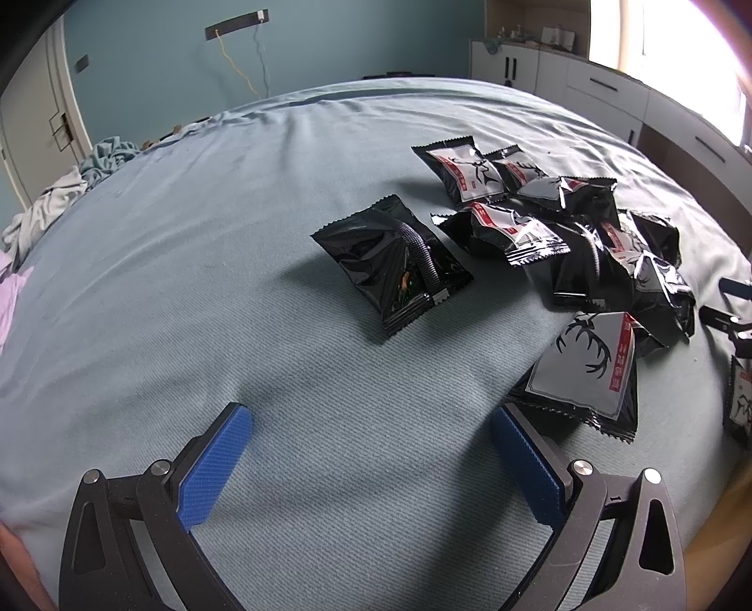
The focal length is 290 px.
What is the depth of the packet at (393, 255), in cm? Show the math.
Physical size: about 4.8 cm
Edge pixels: (355, 286), (428, 228)
Size in the image = sqrt((428 - 355)^2 + (286 - 228)^2) = 93 px
Depth = focal length * physical size / size in the image = 290 * 4.8 / 93 = 15.0 cm
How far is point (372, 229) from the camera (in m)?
0.142
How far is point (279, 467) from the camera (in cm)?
9.7
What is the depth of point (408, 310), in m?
0.134
